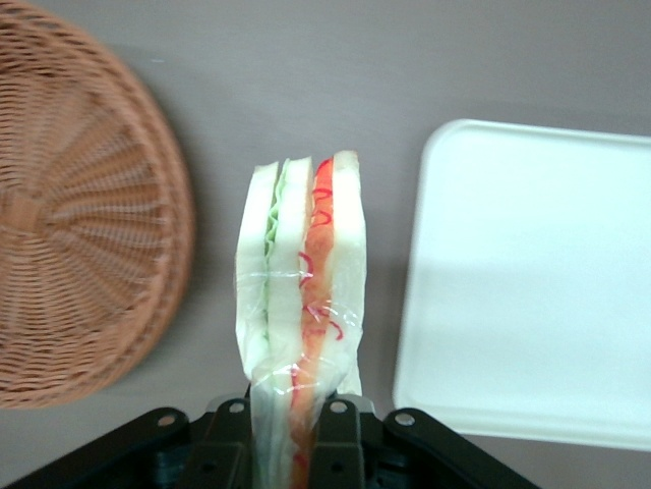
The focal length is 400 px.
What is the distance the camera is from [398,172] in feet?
1.06

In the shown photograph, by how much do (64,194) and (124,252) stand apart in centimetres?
6.5

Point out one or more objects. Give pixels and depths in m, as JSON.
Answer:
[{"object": "sandwich", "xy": [301, 295], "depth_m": 0.133}]

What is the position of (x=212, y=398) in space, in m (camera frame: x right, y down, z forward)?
(-0.104, 0.134, 0.353)

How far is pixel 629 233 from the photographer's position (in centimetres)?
32.8

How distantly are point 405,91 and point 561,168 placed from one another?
0.469 ft

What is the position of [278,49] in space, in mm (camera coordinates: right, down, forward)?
(-40, -158, 310)

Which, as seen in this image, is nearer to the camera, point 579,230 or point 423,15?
point 423,15

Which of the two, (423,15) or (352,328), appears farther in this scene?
(423,15)

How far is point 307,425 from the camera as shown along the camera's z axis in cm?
11.5

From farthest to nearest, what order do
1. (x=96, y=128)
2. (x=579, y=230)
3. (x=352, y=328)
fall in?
(x=579, y=230) → (x=96, y=128) → (x=352, y=328)

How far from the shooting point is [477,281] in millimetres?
335

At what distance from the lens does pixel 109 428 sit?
359 mm

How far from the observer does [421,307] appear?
0.34m

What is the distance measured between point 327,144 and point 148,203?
0.495ft

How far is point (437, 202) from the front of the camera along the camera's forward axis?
12.78 inches

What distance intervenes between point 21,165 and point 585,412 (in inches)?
20.50

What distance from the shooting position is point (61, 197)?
1.025ft
